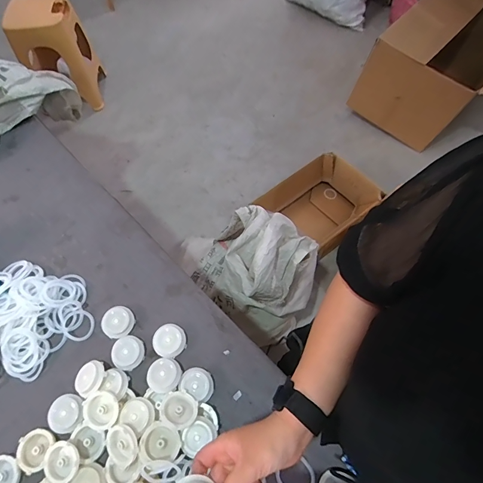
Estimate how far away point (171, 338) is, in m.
0.591
